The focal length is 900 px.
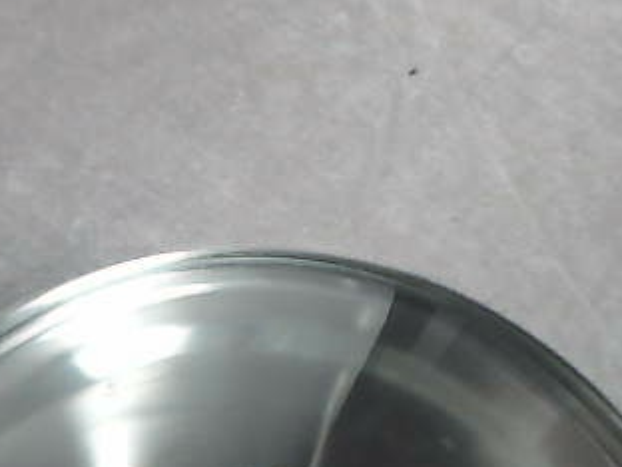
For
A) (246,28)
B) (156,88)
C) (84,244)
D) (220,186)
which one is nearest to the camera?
(84,244)

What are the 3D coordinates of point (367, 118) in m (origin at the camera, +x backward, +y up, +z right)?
(-0.419, 0.052, 0.026)

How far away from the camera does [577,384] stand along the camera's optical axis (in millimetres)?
170

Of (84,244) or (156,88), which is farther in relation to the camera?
(156,88)

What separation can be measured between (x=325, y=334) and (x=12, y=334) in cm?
6.0

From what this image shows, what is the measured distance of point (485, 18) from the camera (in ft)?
1.534

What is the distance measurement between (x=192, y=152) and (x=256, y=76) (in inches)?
2.20

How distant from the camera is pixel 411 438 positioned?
6.88 inches

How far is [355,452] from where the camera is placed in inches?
6.92

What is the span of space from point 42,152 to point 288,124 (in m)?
0.109

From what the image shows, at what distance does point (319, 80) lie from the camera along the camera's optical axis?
0.432m

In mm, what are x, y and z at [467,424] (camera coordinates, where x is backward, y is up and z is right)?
(-173, -37, 30)

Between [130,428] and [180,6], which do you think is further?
[180,6]

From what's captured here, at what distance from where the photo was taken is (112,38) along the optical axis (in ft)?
1.431

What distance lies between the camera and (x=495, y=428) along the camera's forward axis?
17.2cm

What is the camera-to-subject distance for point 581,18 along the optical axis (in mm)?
474

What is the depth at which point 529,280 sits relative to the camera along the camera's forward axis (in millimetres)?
373

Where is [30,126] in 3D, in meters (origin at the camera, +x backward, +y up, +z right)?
(-0.398, 0.047, -0.123)

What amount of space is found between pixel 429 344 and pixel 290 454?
3.5cm

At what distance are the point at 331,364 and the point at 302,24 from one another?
0.996ft

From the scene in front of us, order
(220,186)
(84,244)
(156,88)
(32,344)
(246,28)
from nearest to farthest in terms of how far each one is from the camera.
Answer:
(32,344) < (84,244) < (220,186) < (156,88) < (246,28)

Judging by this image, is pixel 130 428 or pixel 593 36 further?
pixel 593 36

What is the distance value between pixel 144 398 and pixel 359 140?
0.256m
